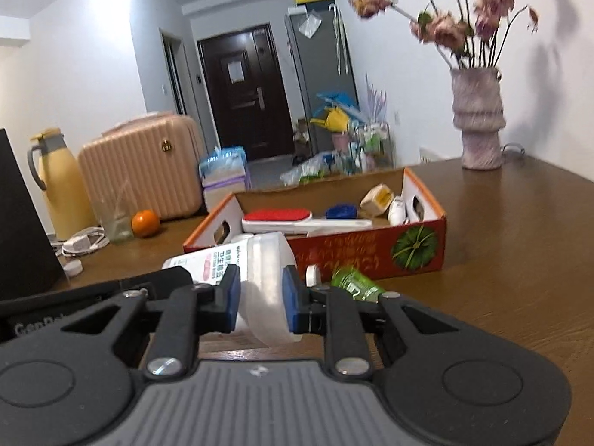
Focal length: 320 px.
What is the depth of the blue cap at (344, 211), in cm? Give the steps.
Real size ≈ 5.6 cm
Edge pixels: (325, 211), (357, 211)
Apparent size = 357 − 325 = 32 px
Depth = focal length × real size ÷ apparent size = 320 × 5.6 ÷ 32 = 56.0 cm
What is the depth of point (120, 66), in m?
2.687
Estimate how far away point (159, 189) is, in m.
0.724
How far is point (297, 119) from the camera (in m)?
4.607
